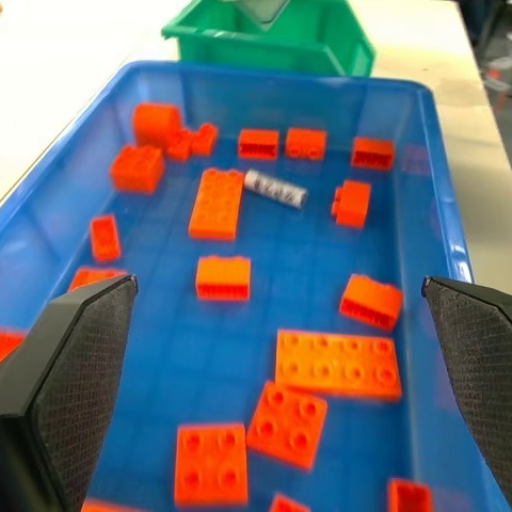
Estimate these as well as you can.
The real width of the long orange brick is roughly 30 mm.
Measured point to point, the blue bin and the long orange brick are 141 mm apart.
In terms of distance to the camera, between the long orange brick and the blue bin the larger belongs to the long orange brick.
